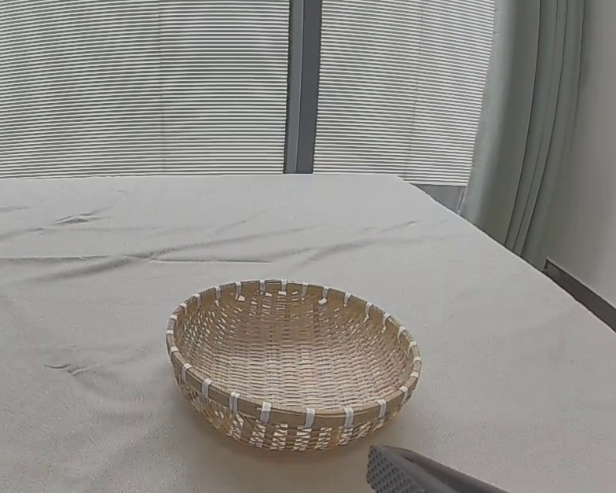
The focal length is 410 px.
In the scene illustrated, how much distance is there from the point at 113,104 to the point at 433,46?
46.30 inches

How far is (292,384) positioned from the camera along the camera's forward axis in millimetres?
496

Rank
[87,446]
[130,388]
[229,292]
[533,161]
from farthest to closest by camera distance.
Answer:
[533,161], [229,292], [130,388], [87,446]

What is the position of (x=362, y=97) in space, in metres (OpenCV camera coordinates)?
(0.208, -0.517, 1.437)

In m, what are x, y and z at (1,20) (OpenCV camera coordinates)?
(-1.031, -0.837, 1.052)

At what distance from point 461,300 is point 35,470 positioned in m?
0.684

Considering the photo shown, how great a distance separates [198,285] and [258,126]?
96.6cm

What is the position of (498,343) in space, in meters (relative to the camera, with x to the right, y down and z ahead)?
(0.294, 0.141, 0.615)

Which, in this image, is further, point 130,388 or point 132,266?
point 132,266

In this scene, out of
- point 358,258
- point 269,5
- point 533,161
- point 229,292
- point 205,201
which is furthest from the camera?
point 533,161

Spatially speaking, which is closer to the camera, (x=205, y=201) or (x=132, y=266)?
(x=132, y=266)

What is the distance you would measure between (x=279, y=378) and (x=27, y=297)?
42.3cm

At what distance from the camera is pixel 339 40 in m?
1.341

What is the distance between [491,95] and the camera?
144.8cm

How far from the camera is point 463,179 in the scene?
165.0 cm

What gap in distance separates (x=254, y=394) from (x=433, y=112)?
1.356 m

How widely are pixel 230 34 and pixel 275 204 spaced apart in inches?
27.24

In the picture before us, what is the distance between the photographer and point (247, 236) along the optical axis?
2.891ft

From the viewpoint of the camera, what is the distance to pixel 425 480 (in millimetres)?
83

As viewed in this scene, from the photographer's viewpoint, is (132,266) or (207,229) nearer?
(132,266)

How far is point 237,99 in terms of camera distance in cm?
142.8

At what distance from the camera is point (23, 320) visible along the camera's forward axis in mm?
494

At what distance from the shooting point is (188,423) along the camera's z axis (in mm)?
390
